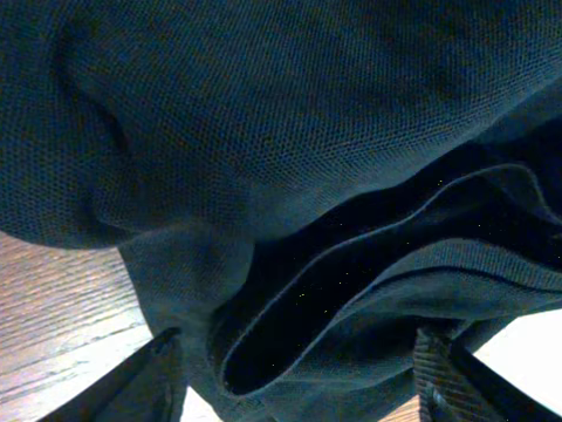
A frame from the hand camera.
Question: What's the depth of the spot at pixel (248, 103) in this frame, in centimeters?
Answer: ~8.0 centimeters

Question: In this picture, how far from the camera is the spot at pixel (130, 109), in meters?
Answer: ~0.080 meters

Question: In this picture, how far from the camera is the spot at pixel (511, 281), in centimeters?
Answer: ~12.4 centimeters

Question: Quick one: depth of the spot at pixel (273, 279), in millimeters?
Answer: ~111 millimeters

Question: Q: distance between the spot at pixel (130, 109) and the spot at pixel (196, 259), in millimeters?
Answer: ~42 millimeters

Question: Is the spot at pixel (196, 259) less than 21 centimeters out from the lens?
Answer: yes

